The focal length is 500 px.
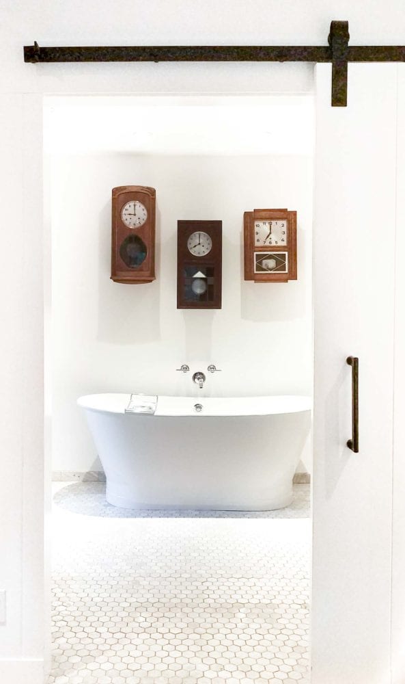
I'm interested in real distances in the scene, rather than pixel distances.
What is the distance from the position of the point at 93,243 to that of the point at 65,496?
194 centimetres

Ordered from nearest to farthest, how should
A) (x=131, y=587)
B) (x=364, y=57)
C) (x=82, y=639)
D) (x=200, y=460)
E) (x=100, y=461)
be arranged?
(x=364, y=57) < (x=82, y=639) < (x=131, y=587) < (x=200, y=460) < (x=100, y=461)

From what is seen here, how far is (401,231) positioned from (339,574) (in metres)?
1.13

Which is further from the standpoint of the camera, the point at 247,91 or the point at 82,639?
the point at 82,639

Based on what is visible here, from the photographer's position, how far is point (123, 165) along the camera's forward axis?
3945 millimetres

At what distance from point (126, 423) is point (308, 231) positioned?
206cm

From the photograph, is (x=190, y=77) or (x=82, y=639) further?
(x=82, y=639)

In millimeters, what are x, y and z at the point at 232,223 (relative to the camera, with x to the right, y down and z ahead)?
(238, -939, 3934)

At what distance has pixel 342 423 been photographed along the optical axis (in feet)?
5.29

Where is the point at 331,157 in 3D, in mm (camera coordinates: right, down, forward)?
(413, -588, 1587)

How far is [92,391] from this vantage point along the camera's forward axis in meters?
3.97

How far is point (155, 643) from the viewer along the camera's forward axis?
6.29 feet

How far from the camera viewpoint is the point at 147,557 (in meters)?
2.68

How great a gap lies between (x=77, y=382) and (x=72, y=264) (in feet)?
3.08

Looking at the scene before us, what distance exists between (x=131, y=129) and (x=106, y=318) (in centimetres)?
141

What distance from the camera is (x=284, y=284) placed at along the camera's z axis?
3924 mm

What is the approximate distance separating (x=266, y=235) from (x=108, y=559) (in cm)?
247

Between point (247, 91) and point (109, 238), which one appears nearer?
point (247, 91)

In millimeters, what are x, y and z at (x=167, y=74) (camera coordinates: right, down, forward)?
(-114, -871, 1621)

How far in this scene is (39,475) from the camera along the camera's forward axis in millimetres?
1663

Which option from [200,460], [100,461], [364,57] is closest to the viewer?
[364,57]

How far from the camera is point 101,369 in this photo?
3961 mm

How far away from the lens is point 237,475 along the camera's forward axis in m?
3.25
